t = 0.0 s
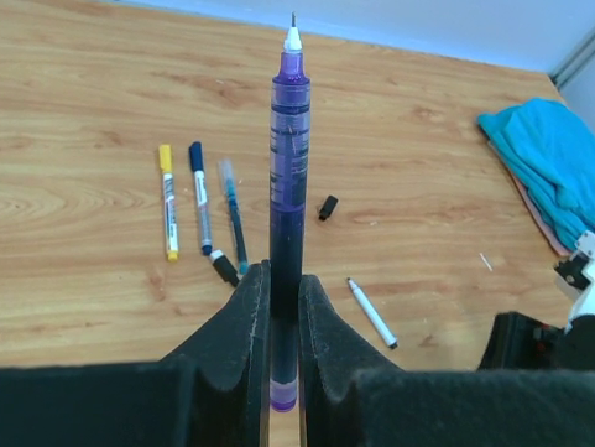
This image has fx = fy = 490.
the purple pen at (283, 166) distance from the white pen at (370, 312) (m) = 0.407
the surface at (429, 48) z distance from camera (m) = 0.869
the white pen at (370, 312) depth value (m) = 0.501
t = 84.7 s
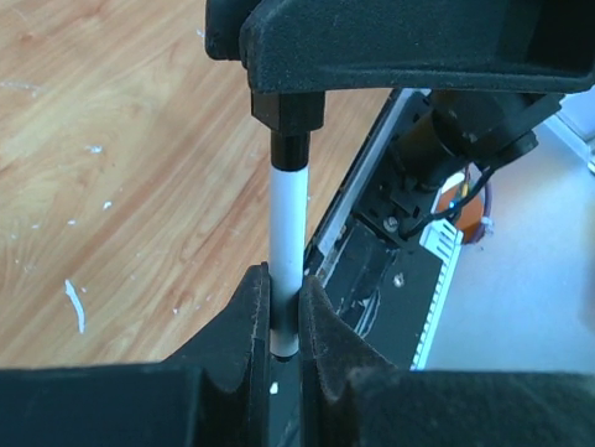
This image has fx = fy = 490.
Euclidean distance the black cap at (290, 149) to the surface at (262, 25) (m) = 0.033
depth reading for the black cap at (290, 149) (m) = 0.106
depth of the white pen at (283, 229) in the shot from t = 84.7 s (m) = 0.127
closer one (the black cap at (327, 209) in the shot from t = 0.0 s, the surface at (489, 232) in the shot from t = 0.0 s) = black cap at (327, 209) in the shot from t = 0.0 s
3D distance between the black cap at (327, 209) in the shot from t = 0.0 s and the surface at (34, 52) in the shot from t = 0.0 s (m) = 0.385
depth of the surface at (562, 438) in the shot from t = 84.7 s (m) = 0.032
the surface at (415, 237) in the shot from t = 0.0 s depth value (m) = 0.592
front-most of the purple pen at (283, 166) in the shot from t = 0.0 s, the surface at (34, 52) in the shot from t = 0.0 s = purple pen at (283, 166) in the shot from t = 0.0 s
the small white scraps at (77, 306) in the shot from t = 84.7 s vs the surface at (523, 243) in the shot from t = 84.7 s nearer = small white scraps at (77, 306) in the shot from t = 84.7 s
